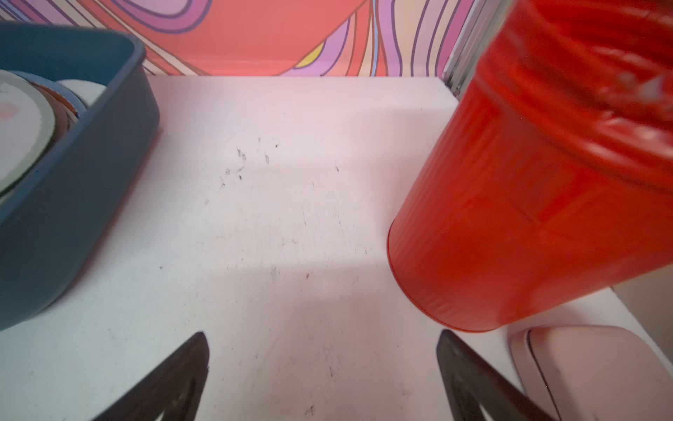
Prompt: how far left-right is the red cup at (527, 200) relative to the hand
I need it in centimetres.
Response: 7.4 to the right

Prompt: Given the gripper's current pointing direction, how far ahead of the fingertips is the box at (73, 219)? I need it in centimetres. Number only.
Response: 6.6

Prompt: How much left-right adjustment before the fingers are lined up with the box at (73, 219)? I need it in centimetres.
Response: 16.1 to the left

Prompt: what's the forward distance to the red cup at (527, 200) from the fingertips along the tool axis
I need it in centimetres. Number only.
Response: 1.7

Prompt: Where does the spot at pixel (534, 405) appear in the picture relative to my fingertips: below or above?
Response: below

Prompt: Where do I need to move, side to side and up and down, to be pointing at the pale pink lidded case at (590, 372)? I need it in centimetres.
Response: 15.1 to the right, 5.0 down

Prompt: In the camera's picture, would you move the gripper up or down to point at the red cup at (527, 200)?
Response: up

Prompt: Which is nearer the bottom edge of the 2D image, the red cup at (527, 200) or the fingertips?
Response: the fingertips

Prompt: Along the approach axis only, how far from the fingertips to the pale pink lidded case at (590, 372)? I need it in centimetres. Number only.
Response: 2.1

